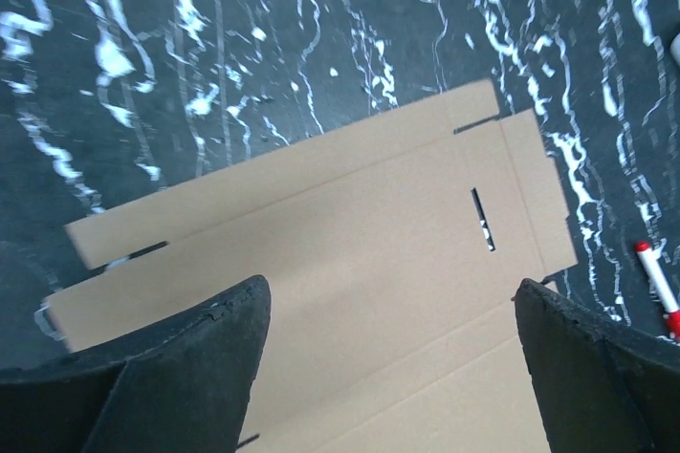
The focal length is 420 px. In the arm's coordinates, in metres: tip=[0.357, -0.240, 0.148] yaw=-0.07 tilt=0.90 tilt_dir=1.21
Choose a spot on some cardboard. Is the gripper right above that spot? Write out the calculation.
Cardboard: at (392, 377)
Going straight down, the gripper lands at: (328, 255)
Error right in the picture ≈ 0.045 m
Error up in the picture ≈ -0.087 m
Picture right, in the arm's axes = (cos(yaw), sin(yaw)) = (cos(-0.07), sin(-0.07)) = (0.998, -0.070)
Picture up, in the arm's axes = (-sin(yaw), cos(yaw)) = (0.070, 0.998)
Move = error right × picture right + error up × picture up = 0.045 × (0.998, -0.070) + (-0.087) × (0.070, 0.998) = (0.039, -0.090) m
Target = tip + move = (0.357, -0.240) + (0.039, -0.090) = (0.396, -0.330) m
Distance to move = √(0.039² + (-0.090)²) = 0.098 m
Lined up (within 0.02 m)? 0.098 ≥ 0.02, so no
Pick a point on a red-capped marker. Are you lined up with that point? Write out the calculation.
Red-capped marker: at (677, 320)
Going straight down, the gripper lands at: (328, 255)
Error right in the picture ≈ 0.309 m
Error up in the picture ≈ -0.067 m
Picture right, in the arm's axes = (cos(yaw), sin(yaw)) = (cos(-0.07), sin(-0.07)) = (0.998, -0.070)
Picture up, in the arm's axes = (-sin(yaw), cos(yaw)) = (0.070, 0.998)
Move = error right × picture right + error up × picture up = 0.309 × (0.998, -0.070) + (-0.067) × (0.070, 0.998) = (0.304, -0.088) m
Target = tip + move = (0.357, -0.240) + (0.304, -0.088) = (0.661, -0.328) m
Distance to move = √(0.304² + (-0.088)²) = 0.316 m
Lined up (within 0.02 m)? 0.316 ≥ 0.02, so no
